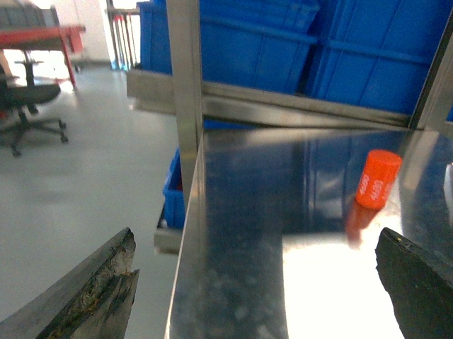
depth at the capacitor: 42.5 cm
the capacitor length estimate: 9.3 cm
